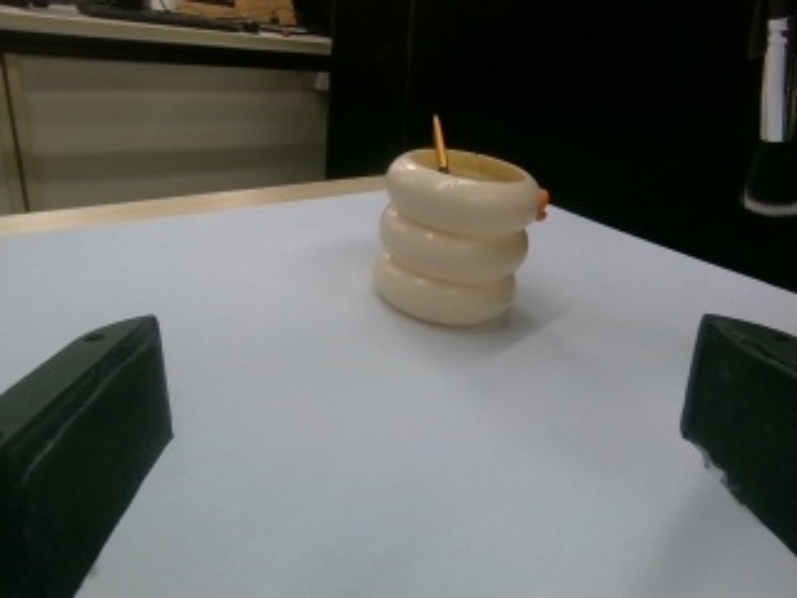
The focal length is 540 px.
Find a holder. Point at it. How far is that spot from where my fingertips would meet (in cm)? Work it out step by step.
Where the fingertips would meet: pixel (414, 335), depth ≈ 11.4 cm
Holder: pixel (454, 235), depth ≈ 33.3 cm
Ahead = object depth - fingertip depth = 33.3 - 11.4 = 21.9 cm
Right of the fingertips ≈ 4.3 cm
Down from the fingertips ≈ -4.7 cm
Total distance = √(ahead² + right² + down²) = √(21.9² + 4.3² + (-4.7)²) = 22.8 cm
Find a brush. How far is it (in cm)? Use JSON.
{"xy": [783, 118], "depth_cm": 20.1}
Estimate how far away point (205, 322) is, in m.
0.33
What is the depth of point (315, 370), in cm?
30.2
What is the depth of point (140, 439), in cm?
8.2
